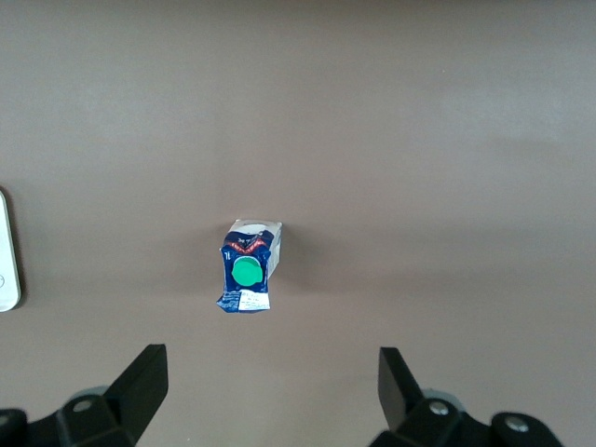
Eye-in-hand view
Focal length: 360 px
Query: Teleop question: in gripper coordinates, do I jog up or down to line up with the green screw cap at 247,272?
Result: down
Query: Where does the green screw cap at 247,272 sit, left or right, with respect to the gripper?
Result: left
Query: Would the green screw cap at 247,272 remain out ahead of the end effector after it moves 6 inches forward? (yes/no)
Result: yes
